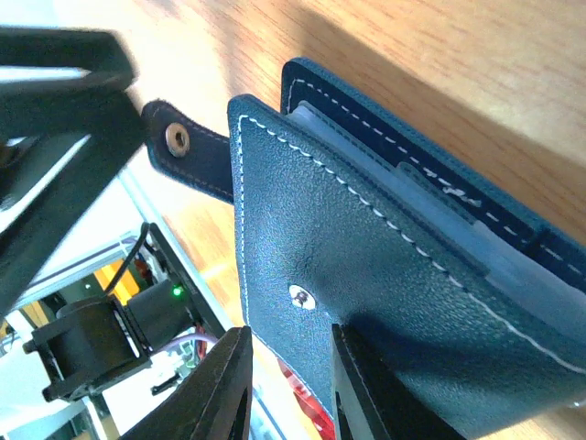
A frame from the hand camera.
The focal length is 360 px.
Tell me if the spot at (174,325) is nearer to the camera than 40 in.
yes
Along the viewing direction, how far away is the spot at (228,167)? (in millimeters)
102 mm
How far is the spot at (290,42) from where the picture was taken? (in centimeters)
7.8 cm
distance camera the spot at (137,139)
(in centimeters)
8.8 cm
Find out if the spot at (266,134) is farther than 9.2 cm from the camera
no
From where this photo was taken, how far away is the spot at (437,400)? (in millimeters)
70 mm
